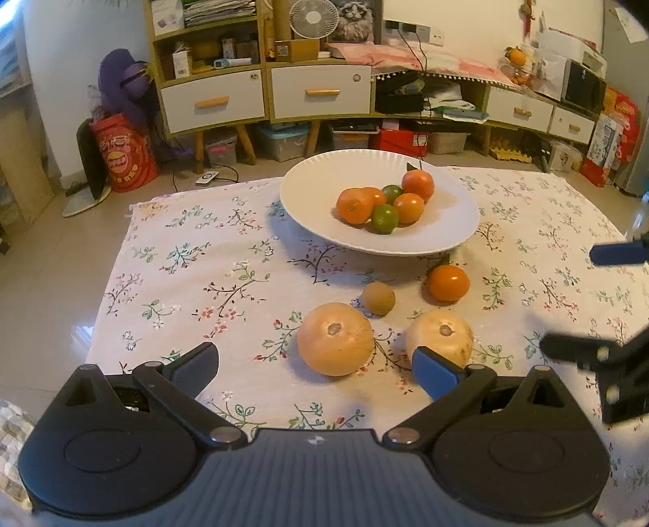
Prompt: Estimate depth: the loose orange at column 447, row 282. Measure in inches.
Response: roughly 9.5in

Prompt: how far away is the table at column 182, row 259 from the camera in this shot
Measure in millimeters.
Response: roughly 288mm

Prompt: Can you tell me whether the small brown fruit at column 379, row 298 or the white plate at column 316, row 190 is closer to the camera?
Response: the small brown fruit

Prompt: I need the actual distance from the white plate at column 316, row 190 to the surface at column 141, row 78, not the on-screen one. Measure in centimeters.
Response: roughly 100.6cm

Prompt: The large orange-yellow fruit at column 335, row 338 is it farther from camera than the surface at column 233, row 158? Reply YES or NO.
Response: NO

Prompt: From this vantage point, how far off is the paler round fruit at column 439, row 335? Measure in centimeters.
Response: roughly 19.0cm

